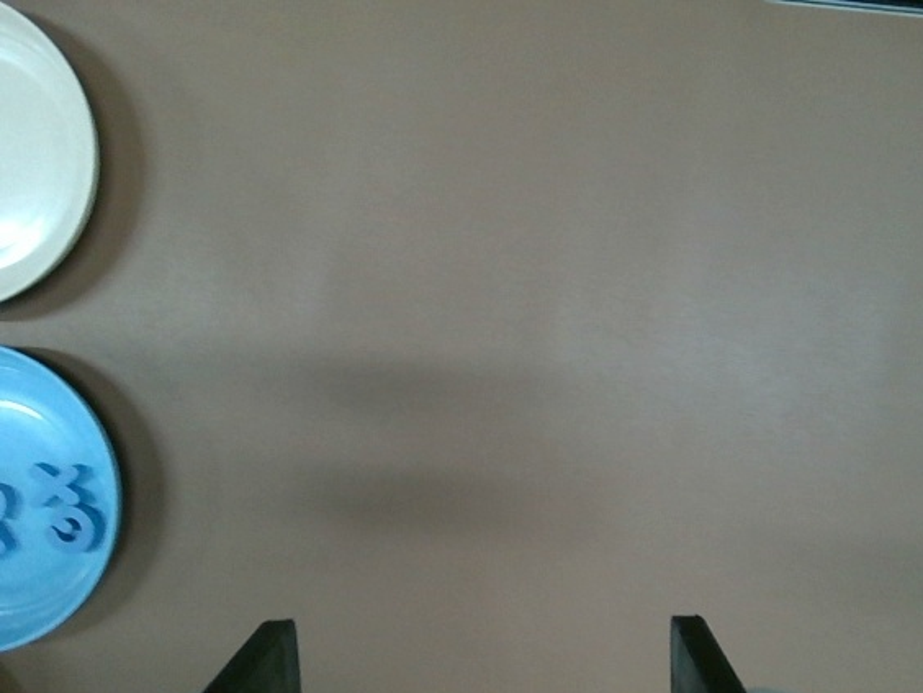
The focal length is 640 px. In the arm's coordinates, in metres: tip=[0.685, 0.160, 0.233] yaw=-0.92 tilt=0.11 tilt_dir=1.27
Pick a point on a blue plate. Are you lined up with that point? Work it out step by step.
Blue plate: pixel (59, 475)
Where the gripper would land: (530, 480)
Error right in the image ≈ -0.301 m
Error up in the image ≈ 0.006 m
Image right, in the arm's axes = (cos(yaw), sin(yaw)) = (cos(-0.92), sin(-0.92)) = (0.606, -0.796)
Image up, in the arm's axes = (-sin(yaw), cos(yaw)) = (0.796, 0.606)
Move = error right × image right + error up × image up = -0.301 × (0.606, -0.796) + 0.006 × (0.796, 0.606) = (-0.178, 0.243) m
Target = tip + move = (0.685, 0.160) + (-0.178, 0.243) = (0.507, 0.403) m
Distance to move = √((-0.178)² + 0.243²) = 0.301 m
Lined up (within 0.02 m)? 0.301 ≥ 0.02, so no
